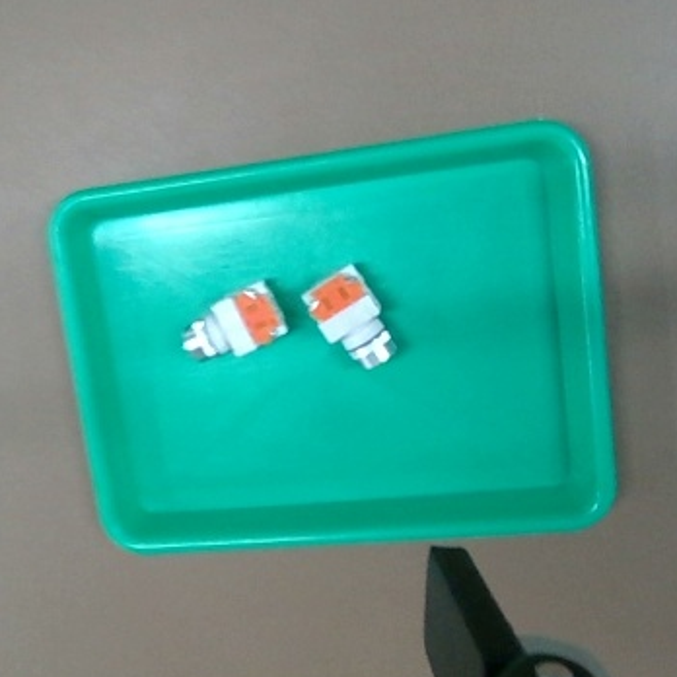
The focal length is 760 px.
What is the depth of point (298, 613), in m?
0.535
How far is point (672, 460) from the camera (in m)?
0.476
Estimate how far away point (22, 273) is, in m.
0.527
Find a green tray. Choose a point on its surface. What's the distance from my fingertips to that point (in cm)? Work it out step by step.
Where the fingertips would meet: at (205, 589), depth ≈ 16.4 cm
Green tray: at (477, 432), depth ≈ 49.3 cm
Ahead = object depth - fingertip depth = 49.3 - 16.4 = 32.9 cm
Right of the fingertips ≈ 15.7 cm
Down from the fingertips ≈ 2.2 cm
Distance = √(ahead² + right² + down²) = √(32.9² + 15.7² + 2.2²) = 36.5 cm
